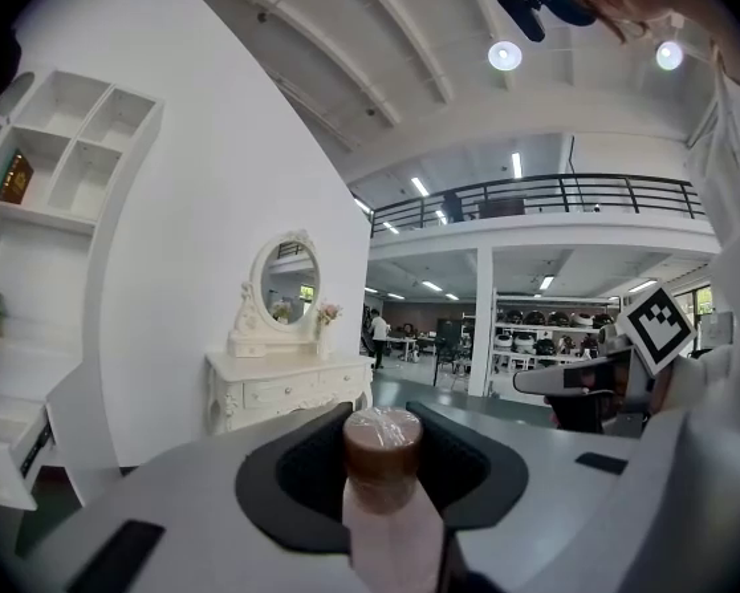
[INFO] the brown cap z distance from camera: 0.2 ft
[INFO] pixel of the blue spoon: No blue spoon visible
